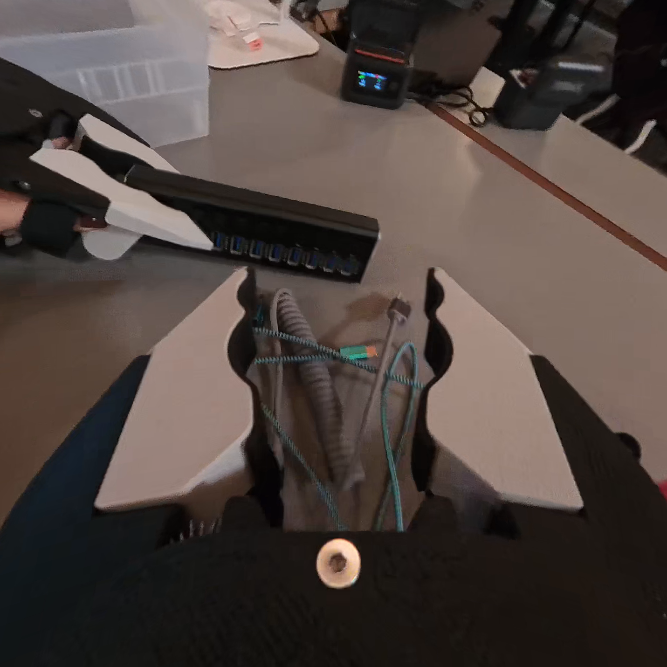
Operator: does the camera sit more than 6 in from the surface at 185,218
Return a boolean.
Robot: True
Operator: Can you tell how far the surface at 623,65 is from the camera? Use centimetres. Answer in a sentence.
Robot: The z-distance from the camera to the surface at 623,65 is 151.5 cm.
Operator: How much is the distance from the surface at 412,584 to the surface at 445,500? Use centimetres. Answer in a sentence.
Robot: The vector from the surface at 412,584 to the surface at 445,500 has a length of 1.5 cm.
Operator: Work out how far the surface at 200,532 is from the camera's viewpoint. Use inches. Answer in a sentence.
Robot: Along the camera's viewing axis, the surface at 200,532 is 2.8 in out.
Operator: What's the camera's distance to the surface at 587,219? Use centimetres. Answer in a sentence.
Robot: Looking through the camera, the surface at 587,219 is about 38.3 cm away.
